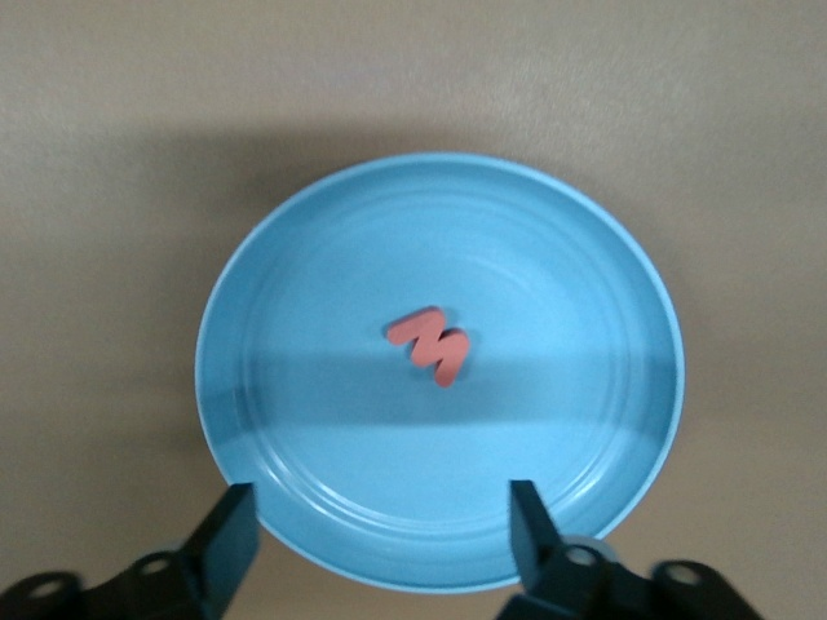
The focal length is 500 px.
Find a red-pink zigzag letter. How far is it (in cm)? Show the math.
Location: (430, 344)
Edge pixels: (406, 316), (460, 368)
Size in the image = √((460 - 406)² + (368 - 316)²) = 75 px
Actual size ≈ 3.2 cm
Depth = focal length × actual size / size in the image = 500 × 3.2 / 75 = 21.3 cm
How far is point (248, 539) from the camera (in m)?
0.144
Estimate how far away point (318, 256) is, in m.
0.203
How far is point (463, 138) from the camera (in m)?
0.196
